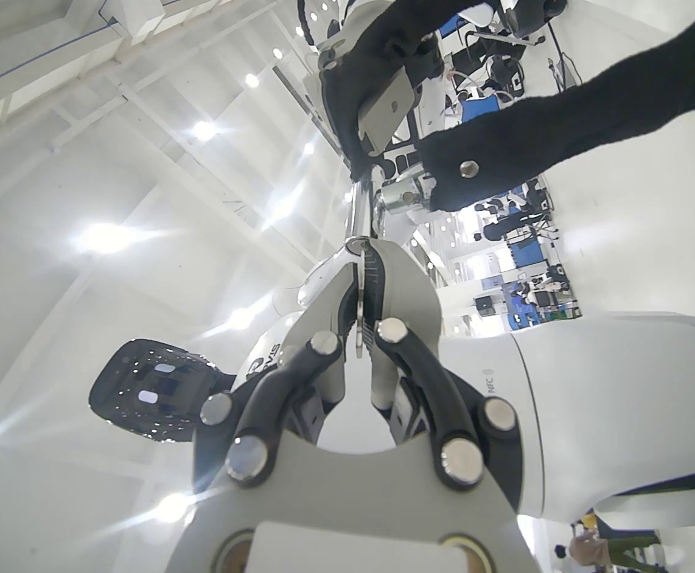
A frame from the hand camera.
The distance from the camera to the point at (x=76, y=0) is 221.9 cm.
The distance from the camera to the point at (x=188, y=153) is 294.6 cm.
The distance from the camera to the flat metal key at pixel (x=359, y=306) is 11.2 cm.
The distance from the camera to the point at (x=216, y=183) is 315.8 cm.
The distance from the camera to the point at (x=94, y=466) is 215.2 cm.
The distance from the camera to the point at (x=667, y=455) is 24.2 cm.
